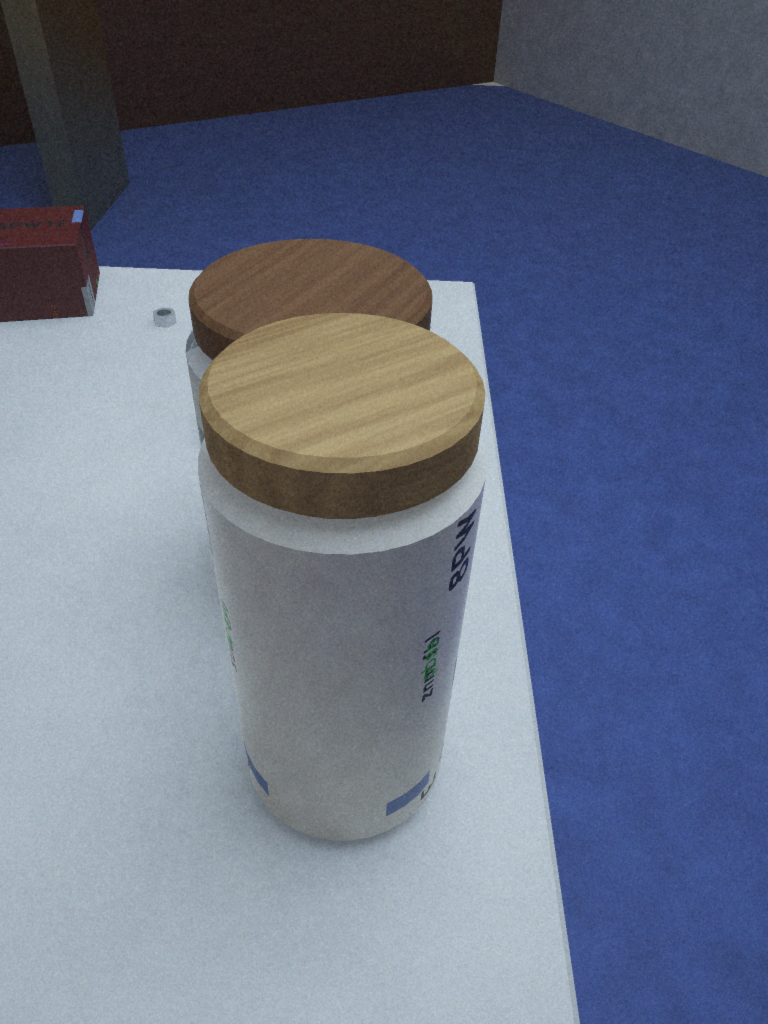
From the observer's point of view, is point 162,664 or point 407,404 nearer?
point 407,404

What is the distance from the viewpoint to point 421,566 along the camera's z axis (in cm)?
15.4

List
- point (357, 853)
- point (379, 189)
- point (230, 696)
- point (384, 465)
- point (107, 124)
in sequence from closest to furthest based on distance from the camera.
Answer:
point (384, 465), point (357, 853), point (230, 696), point (107, 124), point (379, 189)

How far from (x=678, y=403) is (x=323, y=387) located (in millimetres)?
1871

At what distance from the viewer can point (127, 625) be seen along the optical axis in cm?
29.2

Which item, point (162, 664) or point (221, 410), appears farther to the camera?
point (162, 664)

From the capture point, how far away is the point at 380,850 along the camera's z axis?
23.0 cm

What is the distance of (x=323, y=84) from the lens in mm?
3760

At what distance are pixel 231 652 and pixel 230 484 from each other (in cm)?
5.8

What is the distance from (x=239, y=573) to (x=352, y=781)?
7.7 centimetres

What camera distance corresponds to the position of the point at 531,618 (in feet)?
4.337

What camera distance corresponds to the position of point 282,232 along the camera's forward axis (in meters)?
2.570

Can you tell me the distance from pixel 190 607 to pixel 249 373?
6.60 inches

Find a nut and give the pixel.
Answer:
(164, 317)

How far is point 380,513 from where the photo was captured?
0.142 meters

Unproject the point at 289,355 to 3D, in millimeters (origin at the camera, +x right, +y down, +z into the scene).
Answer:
(-20, -33, 160)

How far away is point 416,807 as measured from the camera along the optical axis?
232 millimetres

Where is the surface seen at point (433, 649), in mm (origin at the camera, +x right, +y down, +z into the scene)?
(12, 33, 178)
